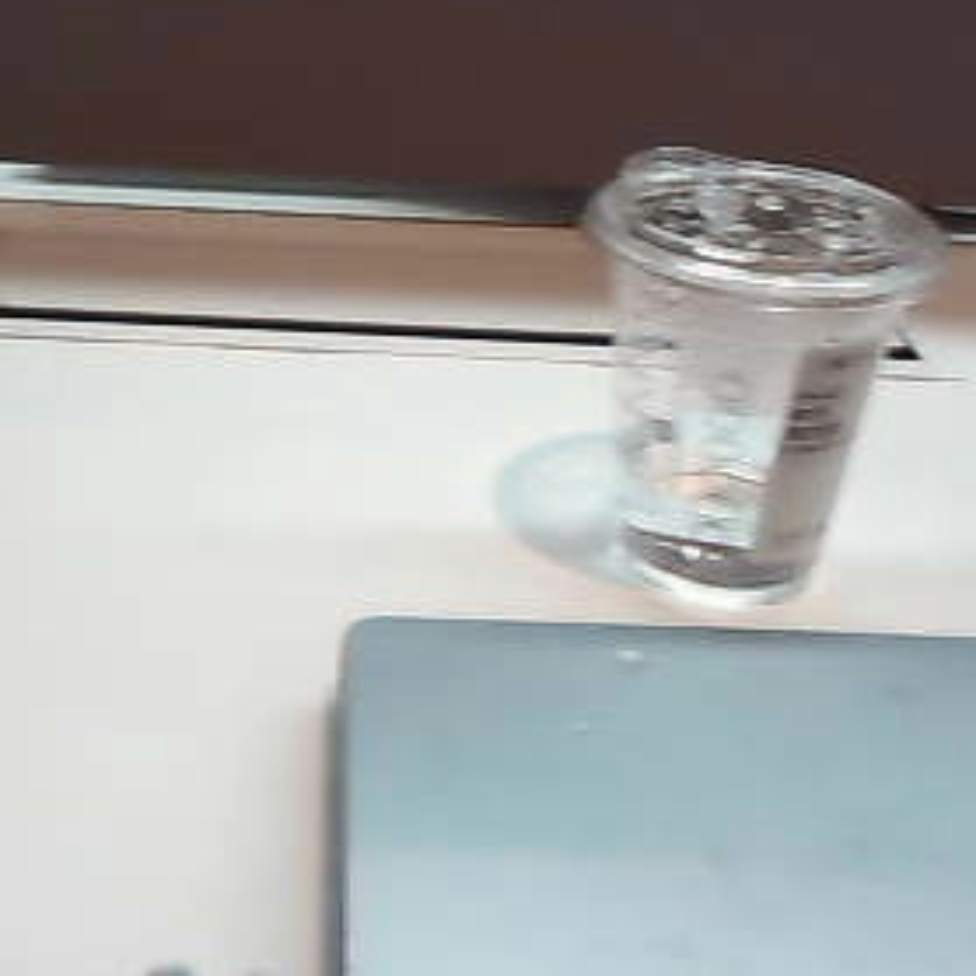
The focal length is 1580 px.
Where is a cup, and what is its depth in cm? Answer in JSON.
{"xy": [767, 278], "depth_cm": 40.0}
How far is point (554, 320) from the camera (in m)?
0.636
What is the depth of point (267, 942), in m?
0.327
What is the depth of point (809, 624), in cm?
44.4
